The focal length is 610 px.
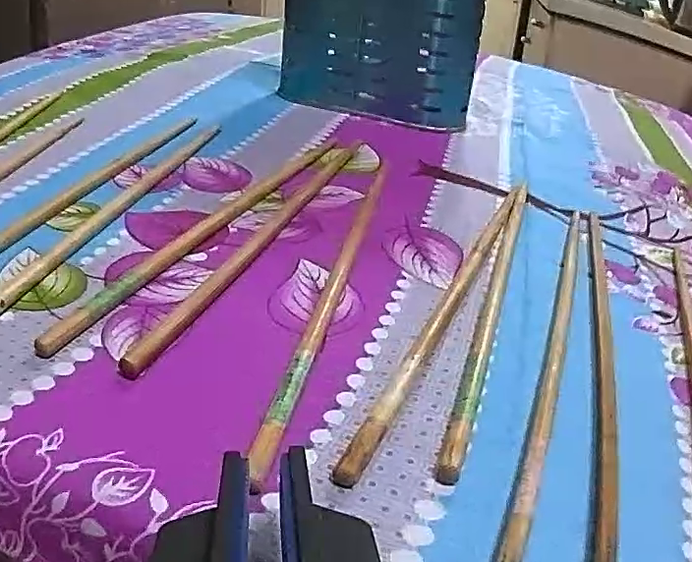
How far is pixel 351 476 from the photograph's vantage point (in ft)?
0.49

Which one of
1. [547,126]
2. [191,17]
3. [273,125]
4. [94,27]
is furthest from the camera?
[94,27]

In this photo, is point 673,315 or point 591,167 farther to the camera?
point 591,167

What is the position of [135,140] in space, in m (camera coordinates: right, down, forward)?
(-0.125, -0.086, 0.343)

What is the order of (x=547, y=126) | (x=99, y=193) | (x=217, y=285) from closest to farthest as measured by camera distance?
(x=217, y=285) < (x=99, y=193) < (x=547, y=126)

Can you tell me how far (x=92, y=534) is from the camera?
0.433ft

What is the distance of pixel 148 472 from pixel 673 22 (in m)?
1.85

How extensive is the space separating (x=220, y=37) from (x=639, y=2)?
176.7 cm

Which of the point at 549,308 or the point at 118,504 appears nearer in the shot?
the point at 118,504

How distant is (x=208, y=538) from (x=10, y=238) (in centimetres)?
19.2

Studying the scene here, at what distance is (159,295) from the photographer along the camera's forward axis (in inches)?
8.43

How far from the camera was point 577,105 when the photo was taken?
57.6 centimetres

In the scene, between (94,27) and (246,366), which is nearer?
(246,366)

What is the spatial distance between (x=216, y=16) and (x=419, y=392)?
782mm

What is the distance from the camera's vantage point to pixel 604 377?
20.0 cm

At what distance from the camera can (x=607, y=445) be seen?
17.1 centimetres

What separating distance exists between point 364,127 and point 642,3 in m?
1.92

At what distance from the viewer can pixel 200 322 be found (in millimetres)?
203

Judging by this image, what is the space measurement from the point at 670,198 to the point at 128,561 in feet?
1.30

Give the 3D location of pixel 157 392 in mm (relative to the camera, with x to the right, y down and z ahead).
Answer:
(-56, 33, 172)

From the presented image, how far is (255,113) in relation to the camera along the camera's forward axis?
408 mm

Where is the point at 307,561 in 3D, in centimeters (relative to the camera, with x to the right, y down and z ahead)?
(-0.5, 4.5, 9.0)

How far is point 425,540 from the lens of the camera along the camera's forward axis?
14.0 centimetres
